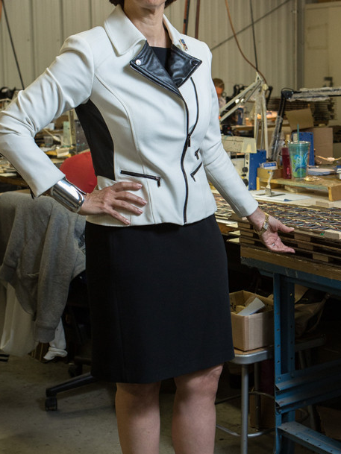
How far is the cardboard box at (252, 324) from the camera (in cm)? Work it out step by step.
Edge pixels: (244, 290), (244, 351)
True span ≈ 18.4 cm
Span in pixels = 351 - 290 = 61 px
Focal length ≈ 770 px
Depth = focal length × true span / span in pixels = 770 × 18.4 / 61 = 232.3 cm
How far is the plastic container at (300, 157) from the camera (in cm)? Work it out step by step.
Edge pixels: (299, 140), (298, 179)
True span ≈ 16.2 cm
Span in pixels = √((299 - 298)² + (179 - 140)²) = 39 px
Depth = focal length × true span / span in pixels = 770 × 16.2 / 39 = 319.8 cm
